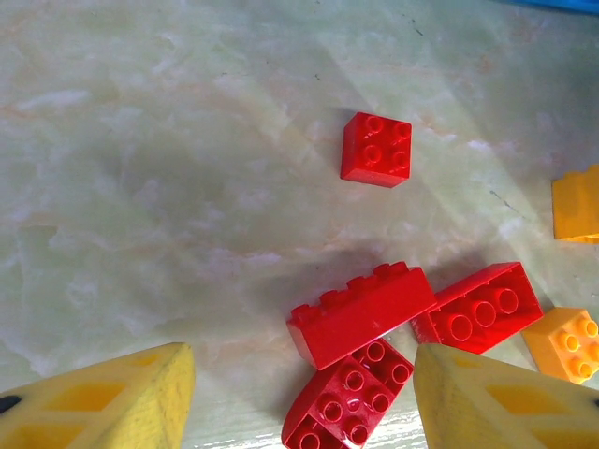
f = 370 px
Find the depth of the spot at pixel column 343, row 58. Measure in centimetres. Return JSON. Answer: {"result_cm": 21.5}
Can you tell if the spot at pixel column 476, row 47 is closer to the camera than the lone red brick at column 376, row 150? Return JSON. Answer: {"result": false}
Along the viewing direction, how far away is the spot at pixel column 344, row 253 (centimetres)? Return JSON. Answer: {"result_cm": 19.6}
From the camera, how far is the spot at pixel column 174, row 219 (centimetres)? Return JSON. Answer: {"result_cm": 17.7}
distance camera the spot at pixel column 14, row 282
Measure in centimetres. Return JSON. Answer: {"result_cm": 15.7}
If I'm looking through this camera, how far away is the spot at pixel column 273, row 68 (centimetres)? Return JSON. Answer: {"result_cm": 20.3}
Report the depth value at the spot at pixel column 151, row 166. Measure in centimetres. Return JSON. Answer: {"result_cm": 17.9}
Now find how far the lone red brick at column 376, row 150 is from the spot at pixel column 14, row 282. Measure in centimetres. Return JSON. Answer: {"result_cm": 17.6}
